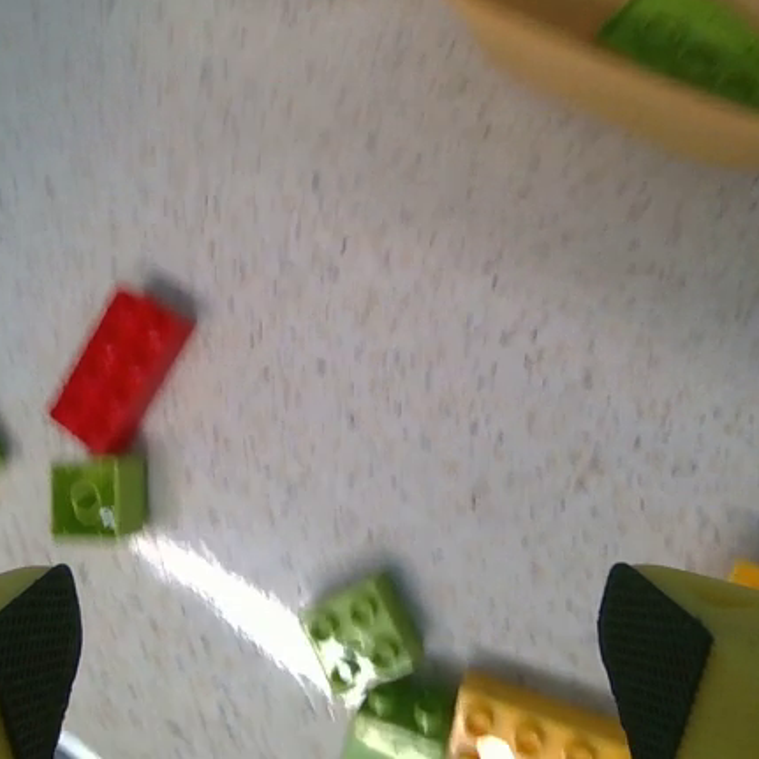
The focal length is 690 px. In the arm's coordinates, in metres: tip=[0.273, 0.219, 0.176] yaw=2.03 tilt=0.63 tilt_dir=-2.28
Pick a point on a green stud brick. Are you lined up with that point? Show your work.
Green stud brick: pixel (365, 626)
Where the gripper would land, going straight down: (460, 488)
Error right in the picture ≈ -0.032 m
Error up in the picture ≈ -0.046 m
Picture right, in the arm's axes = (cos(yaw), sin(yaw)) = (cos(2.03), sin(2.03)) = (-0.443, 0.896)
Picture up, in the arm's axes = (-sin(yaw), cos(yaw)) = (-0.896, -0.443)
Move = error right × picture right + error up × picture up = -0.032 × (-0.443, 0.896) + (-0.046) × (-0.896, -0.443) = (0.055, -0.008) m
New position = tip + move = (0.273, 0.219) + (0.055, -0.008) = (0.328, 0.211) m
Length of the move = √(0.055² + (-0.008)²) = 0.056 m
Lined up (within 0.02 m)? 0.056 ≥ 0.02, so no
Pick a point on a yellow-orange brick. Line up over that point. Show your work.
Yellow-orange brick: pixel (537, 726)
Where the gripper would land, going straight down: (460, 488)
Error right in the picture ≈ 0.025 m
Error up in the picture ≈ -0.074 m
Picture right, in the arm's axes = (cos(yaw), sin(yaw)) = (cos(2.03), sin(2.03)) = (-0.443, 0.896)
Picture up, in the arm's axes = (-sin(yaw), cos(yaw)) = (-0.896, -0.443)
Move = error right × picture right + error up × picture up = 0.025 × (-0.443, 0.896) + (-0.074) × (-0.896, -0.443) = (0.055, 0.055) m
New position = tip + move = (0.273, 0.219) + (0.055, 0.055) = (0.328, 0.274) m
Length of the move = √(0.055² + 0.055²) = 0.078 m
Lined up to begin with (within 0.02 m)? 0.078 ≥ 0.02, so no
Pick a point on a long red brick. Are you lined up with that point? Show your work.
Long red brick: pixel (120, 370)
Where the gripper would land, going straight down: (460, 488)
Error right in the picture ≈ -0.129 m
Error up in the picture ≈ 0.045 m
Picture right, in the arm's axes = (cos(yaw), sin(yaw)) = (cos(2.03), sin(2.03)) = (-0.443, 0.896)
Picture up, in the arm's axes = (-sin(yaw), cos(yaw)) = (-0.896, -0.443)
Move = error right × picture right + error up × picture up = -0.129 × (-0.443, 0.896) + 0.045 × (-0.896, -0.443) = (0.017, -0.136) m
New position = tip + move = (0.273, 0.219) + (0.017, -0.136) = (0.290, 0.083) m
Length of the move = √(0.017² + (-0.136)²) = 0.137 m
Lined up (within 0.02 m)? 0.137 ≥ 0.02, so no
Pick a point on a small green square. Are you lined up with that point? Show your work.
Small green square: pixel (97, 493)
Where the gripper would land, going straight down: (460, 488)
Error right in the picture ≈ -0.139 m
Error up in the picture ≈ -0.004 m
Picture right, in the arm's axes = (cos(yaw), sin(yaw)) = (cos(2.03), sin(2.03)) = (-0.443, 0.896)
Picture up, in the arm's axes = (-sin(yaw), cos(yaw)) = (-0.896, -0.443)
Move = error right × picture right + error up × picture up = -0.139 × (-0.443, 0.896) + (-0.004) × (-0.896, -0.443) = (0.065, -0.123) m
New position = tip + move = (0.273, 0.219) + (0.065, -0.123) = (0.338, 0.096) m
Length of the move = √(0.065² + (-0.123)²) = 0.139 m
Lined up (within 0.02 m)? 0.139 ≥ 0.02, so no
